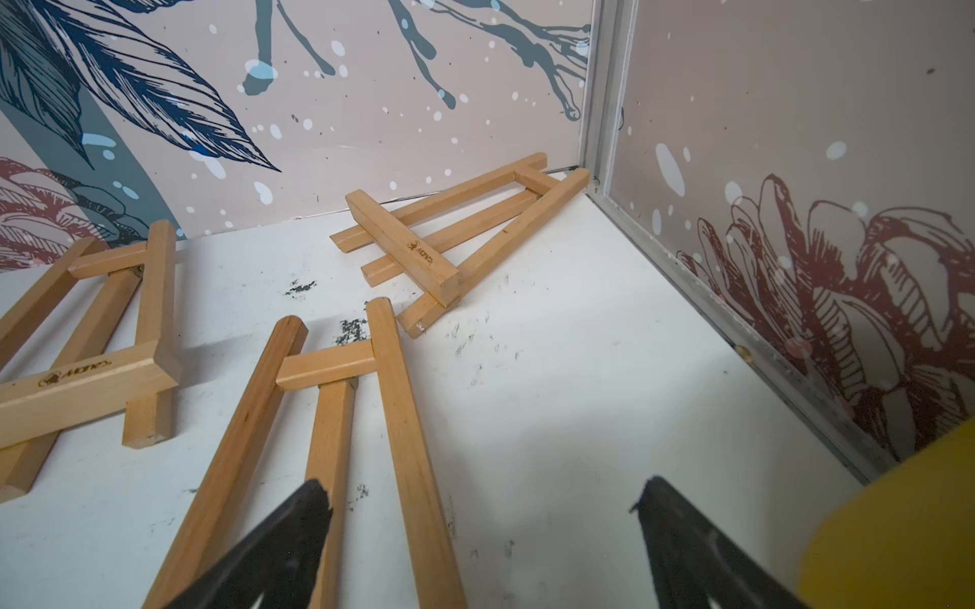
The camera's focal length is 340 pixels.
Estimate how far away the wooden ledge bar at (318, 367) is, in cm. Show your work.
Actual size ≈ 6.2 cm
Edge pixels: (277, 376), (373, 356)
Size in pixels = √((373 - 277)² + (376 - 356)²) = 98 px
Distance from the camera = focal length × actual size / size in pixels = 340 × 6.2 / 98 = 21.5 cm
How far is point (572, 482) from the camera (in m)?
0.194
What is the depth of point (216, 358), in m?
0.277
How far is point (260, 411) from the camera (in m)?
0.208
